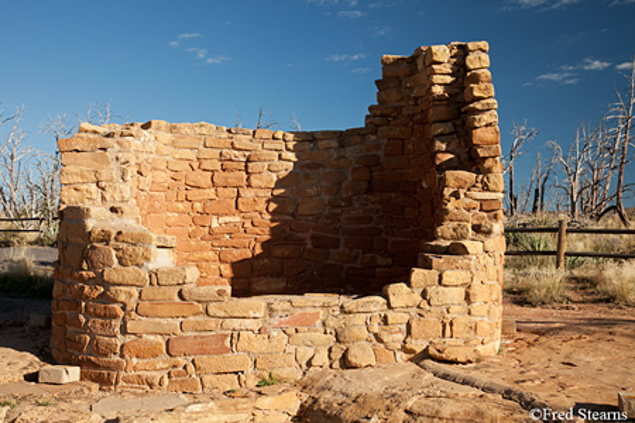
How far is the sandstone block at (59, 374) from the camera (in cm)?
476.2
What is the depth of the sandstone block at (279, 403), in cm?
441.8
